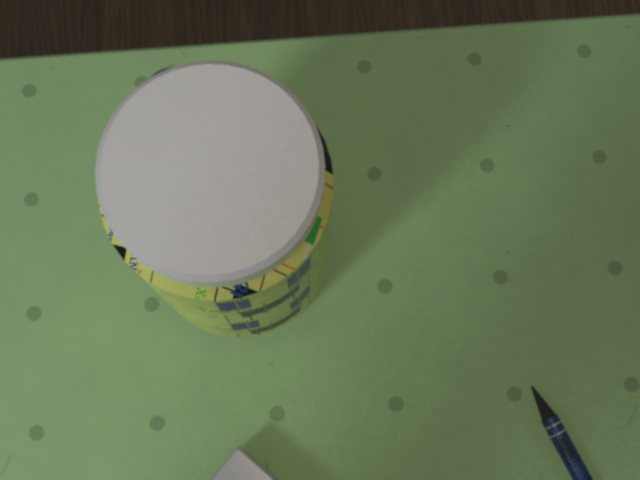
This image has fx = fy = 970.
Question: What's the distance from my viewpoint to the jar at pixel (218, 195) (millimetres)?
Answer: 299mm.

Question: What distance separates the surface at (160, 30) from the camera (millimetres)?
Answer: 1378mm.

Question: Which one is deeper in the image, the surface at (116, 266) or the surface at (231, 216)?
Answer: The surface at (116, 266).

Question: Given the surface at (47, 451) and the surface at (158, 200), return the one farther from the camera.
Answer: The surface at (47, 451).

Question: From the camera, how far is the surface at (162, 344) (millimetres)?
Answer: 434mm.

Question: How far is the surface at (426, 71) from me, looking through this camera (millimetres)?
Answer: 461mm.

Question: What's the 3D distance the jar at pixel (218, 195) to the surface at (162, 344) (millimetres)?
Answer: 153mm.

